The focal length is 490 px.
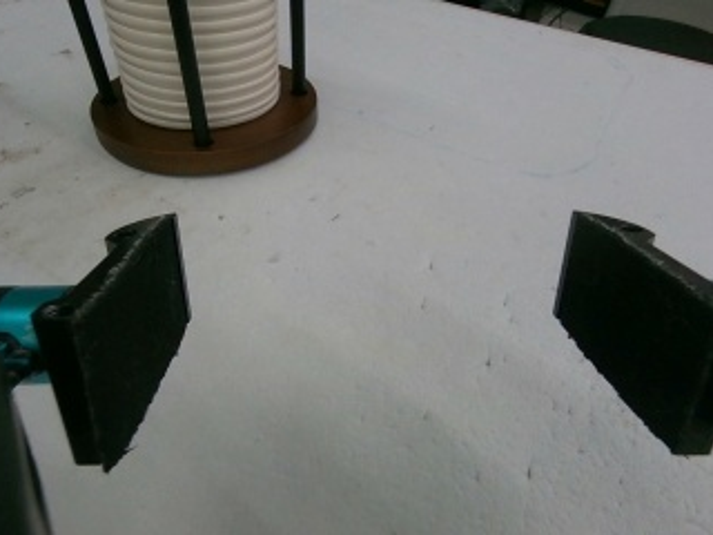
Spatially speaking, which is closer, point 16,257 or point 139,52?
point 16,257

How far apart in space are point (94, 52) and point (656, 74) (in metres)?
0.323

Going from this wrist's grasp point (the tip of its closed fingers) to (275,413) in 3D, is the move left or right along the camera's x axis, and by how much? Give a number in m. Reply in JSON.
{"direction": "left", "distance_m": 0.026}

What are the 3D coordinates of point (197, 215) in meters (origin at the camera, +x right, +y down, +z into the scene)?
(-0.062, -0.020, 0.187)

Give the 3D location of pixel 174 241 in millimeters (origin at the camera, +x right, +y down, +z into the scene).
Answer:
(-39, -5, 102)

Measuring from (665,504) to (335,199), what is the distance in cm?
14.4

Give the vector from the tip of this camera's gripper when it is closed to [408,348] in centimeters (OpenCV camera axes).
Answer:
(1.2, 1.8, 3.7)

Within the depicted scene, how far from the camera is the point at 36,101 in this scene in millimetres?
242

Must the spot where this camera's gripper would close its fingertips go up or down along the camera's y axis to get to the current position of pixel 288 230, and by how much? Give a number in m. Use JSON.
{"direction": "up", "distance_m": 0.020}

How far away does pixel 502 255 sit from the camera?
0.182 metres

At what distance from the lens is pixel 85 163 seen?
206 millimetres

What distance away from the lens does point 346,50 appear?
0.312m

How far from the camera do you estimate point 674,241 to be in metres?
0.195

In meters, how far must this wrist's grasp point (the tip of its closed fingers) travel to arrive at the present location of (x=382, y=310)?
0.048

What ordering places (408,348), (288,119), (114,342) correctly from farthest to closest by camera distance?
1. (288,119)
2. (408,348)
3. (114,342)

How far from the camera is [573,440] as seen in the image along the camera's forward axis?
5.21 inches

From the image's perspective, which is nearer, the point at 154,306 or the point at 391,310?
the point at 154,306

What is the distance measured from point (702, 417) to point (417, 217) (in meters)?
0.131

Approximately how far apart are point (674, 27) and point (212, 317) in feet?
3.983

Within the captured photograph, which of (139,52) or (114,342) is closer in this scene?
(114,342)

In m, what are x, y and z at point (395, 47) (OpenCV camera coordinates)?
(0.025, -0.144, 0.319)

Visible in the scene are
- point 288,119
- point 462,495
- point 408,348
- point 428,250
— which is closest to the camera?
point 462,495

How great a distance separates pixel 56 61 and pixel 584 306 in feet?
1.029

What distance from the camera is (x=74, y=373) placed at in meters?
0.064

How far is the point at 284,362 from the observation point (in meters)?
0.142

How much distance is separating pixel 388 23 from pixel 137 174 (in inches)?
9.24

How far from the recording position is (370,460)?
124 millimetres
